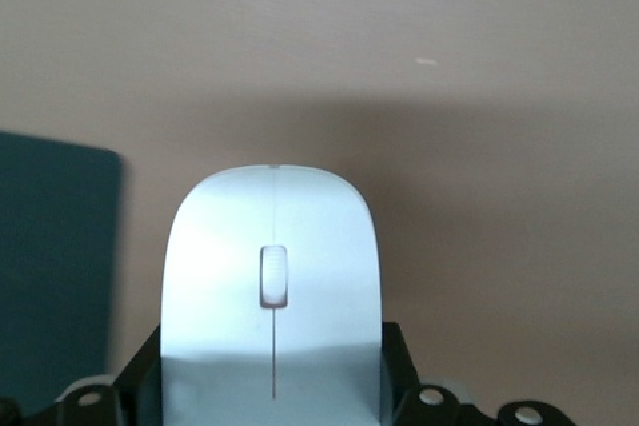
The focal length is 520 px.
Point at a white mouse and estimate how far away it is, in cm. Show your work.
Position in the image: (271, 318)
Edge pixels: (162, 315), (380, 315)
Apparent span = 380 - 162 = 218 px
Real span ≈ 5.9 cm
Depth = focal length * real span / apparent span = 520 * 5.9 / 218 = 14.1 cm
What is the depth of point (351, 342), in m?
0.14
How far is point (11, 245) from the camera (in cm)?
30.2
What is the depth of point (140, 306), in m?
0.30
